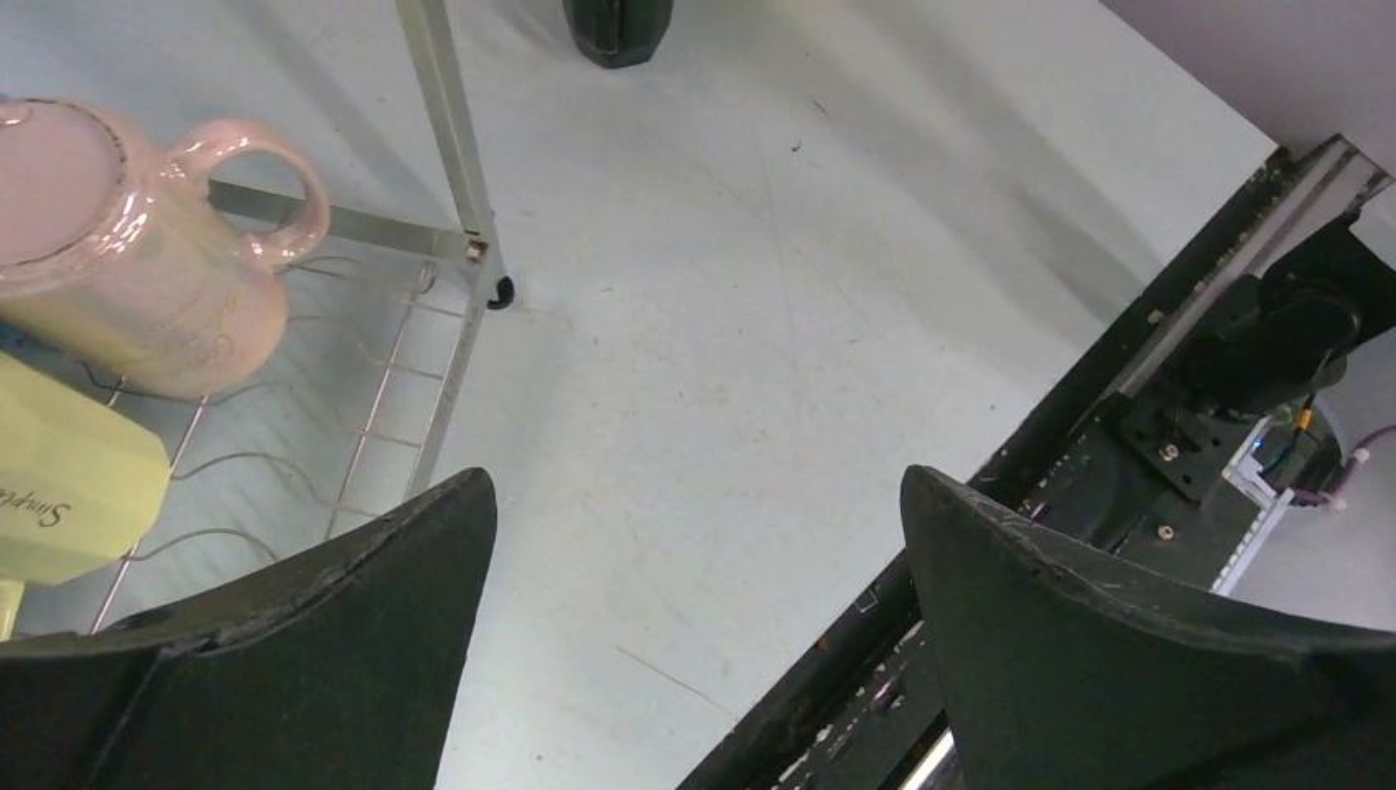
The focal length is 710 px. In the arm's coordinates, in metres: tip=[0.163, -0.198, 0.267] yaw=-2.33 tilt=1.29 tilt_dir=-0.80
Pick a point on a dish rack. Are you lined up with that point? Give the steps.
Dish rack: at (307, 448)
Where the gripper would land if lowered straight down: (626, 617)
Offset right in the image ≈ -0.182 m
Offset up in the image ≈ 0.087 m
Image right, in the arm's axes = (cos(yaw), sin(yaw)) = (cos(-2.33), sin(-2.33)) = (-0.688, -0.725)
Image up, in the arm's axes = (-sin(yaw), cos(yaw)) = (0.725, -0.688)
Move = offset right × image right + offset up × image up = -0.182 × (-0.688, -0.725) + 0.087 × (0.725, -0.688) = (0.188, 0.072) m
New position = tip + move = (0.163, -0.198) + (0.188, 0.072) = (0.351, -0.126) m
Length of the move = √(0.188² + 0.072²) = 0.201 m
Lined up (within 0.02 m)? 0.201 ≥ 0.02, so no
